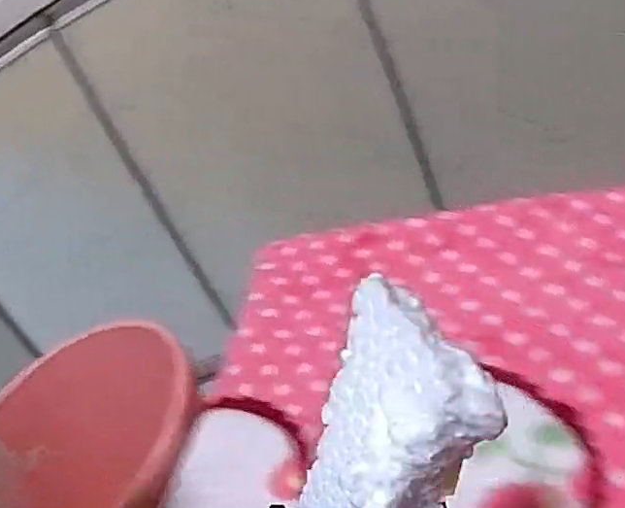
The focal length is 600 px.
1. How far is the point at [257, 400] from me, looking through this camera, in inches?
11.6 in
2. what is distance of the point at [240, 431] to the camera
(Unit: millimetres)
282 mm
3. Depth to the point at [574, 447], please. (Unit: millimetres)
207 mm
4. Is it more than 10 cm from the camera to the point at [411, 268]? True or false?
true
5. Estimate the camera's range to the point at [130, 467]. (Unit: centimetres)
45.9 cm
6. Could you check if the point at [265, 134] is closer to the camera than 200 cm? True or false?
true
